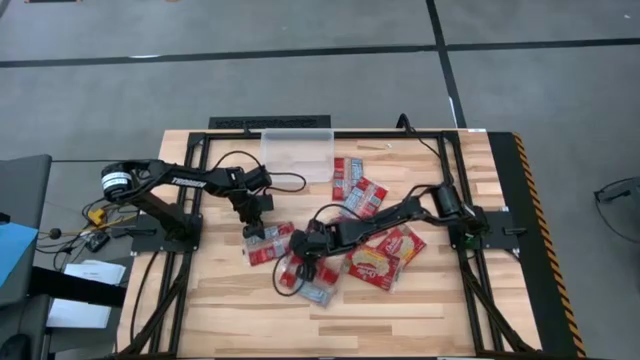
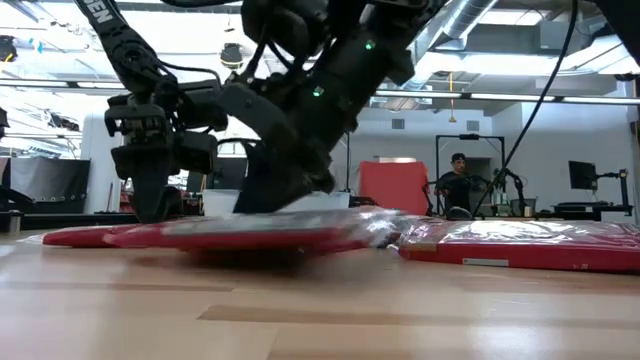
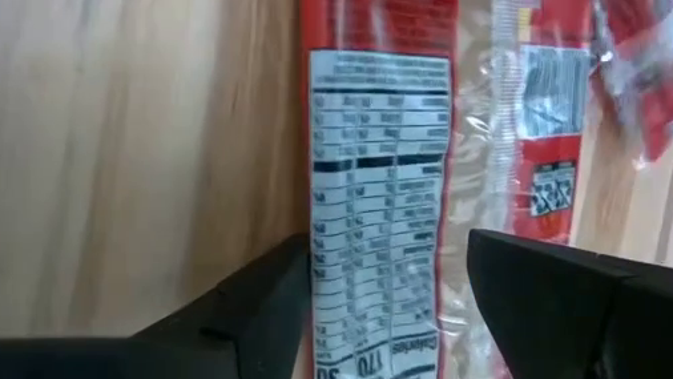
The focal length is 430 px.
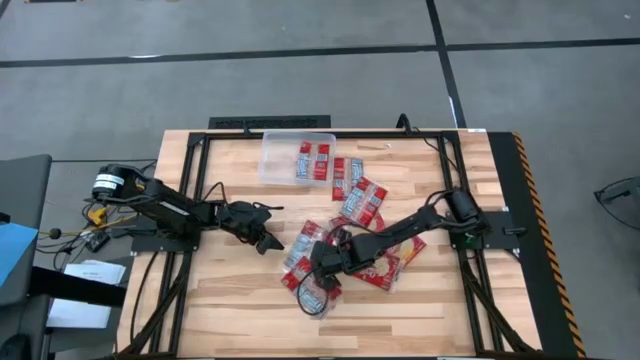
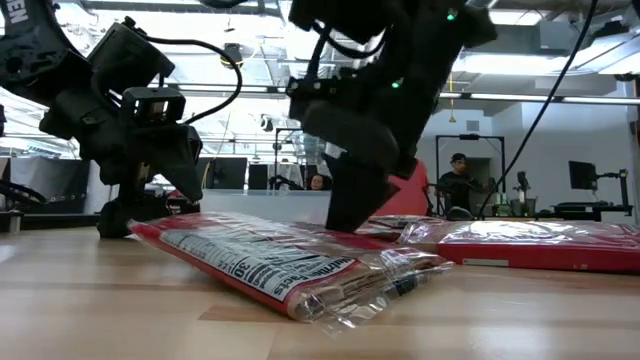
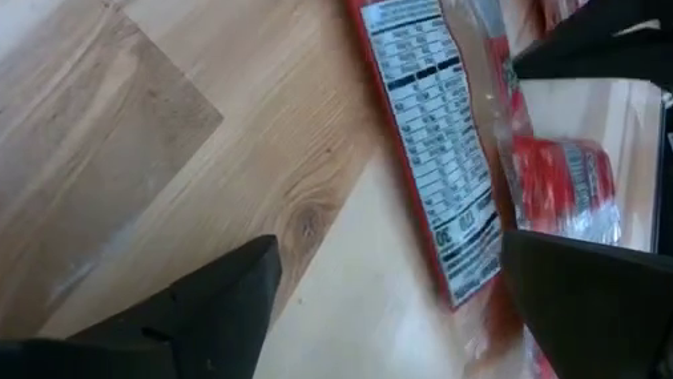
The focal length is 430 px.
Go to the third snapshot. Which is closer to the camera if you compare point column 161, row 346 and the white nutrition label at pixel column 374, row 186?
point column 161, row 346
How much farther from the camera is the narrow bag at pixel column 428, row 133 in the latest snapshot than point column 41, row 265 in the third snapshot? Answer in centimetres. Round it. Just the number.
6
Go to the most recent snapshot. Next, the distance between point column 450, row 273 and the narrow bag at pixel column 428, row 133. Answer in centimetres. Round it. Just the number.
5
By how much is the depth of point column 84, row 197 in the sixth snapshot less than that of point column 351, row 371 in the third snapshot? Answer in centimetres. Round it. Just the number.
3
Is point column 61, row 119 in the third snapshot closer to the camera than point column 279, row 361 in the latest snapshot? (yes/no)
yes
